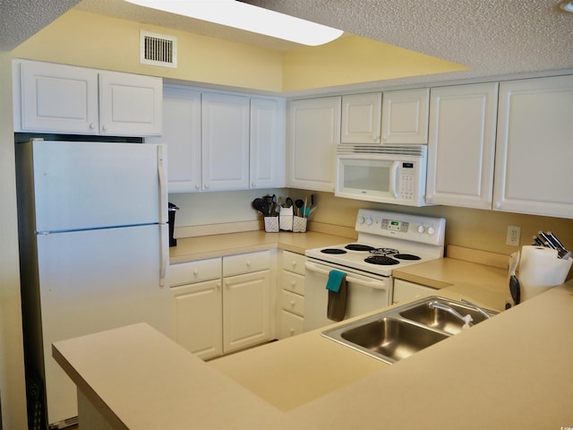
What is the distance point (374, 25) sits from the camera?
67.4 inches

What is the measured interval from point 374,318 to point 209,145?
2.03 m

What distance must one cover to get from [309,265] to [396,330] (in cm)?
130

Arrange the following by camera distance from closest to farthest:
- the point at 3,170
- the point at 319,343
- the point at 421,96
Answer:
the point at 319,343 < the point at 3,170 < the point at 421,96

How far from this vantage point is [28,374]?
293 centimetres

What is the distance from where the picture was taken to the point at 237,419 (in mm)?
1016

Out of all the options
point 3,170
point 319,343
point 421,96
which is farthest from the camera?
point 421,96

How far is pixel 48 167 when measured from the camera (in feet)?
8.25

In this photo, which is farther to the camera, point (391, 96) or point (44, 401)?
point (391, 96)

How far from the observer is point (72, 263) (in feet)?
8.64

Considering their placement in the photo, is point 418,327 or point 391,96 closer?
point 418,327

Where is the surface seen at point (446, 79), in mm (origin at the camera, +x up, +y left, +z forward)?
(800, -943, 2895)

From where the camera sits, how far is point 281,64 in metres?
3.74

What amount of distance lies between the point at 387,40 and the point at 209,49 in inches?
67.4

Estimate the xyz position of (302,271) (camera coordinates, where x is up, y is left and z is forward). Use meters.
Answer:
(-0.41, -0.11, 3.57)

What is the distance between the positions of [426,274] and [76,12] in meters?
2.46

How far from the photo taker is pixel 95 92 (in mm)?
2803

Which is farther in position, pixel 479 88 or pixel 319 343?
pixel 479 88

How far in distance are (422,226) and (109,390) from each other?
2574mm

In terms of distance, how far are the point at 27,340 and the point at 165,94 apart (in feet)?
5.85

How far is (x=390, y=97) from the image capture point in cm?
327

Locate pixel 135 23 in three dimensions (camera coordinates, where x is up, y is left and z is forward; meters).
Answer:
(1.15, 0.91, 2.96)

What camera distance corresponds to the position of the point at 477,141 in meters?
2.85
